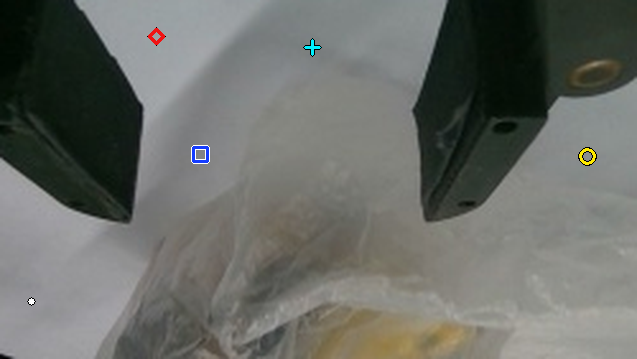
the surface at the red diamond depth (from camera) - 22.2 cm
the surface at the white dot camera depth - 44.8 cm
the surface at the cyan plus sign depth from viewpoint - 21.3 cm
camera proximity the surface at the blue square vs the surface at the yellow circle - the surface at the yellow circle
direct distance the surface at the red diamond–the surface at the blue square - 6.7 cm
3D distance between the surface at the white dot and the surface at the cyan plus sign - 36.2 cm
